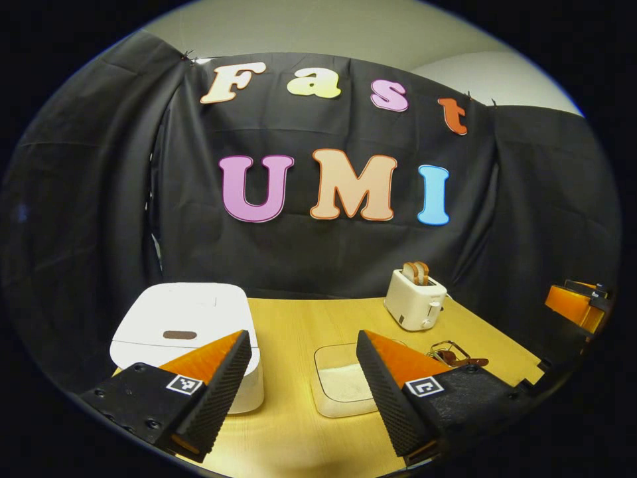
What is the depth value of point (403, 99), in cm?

Somewhere near 66.6cm.

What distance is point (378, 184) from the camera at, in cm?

I'd say 74.3cm.

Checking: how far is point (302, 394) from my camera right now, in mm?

Roughly 305mm from the viewpoint.

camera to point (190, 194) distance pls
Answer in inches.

Looks like 27.0in.

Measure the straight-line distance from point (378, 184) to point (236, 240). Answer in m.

Roughly 0.590m in a straight line.

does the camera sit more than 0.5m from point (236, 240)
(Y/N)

Y

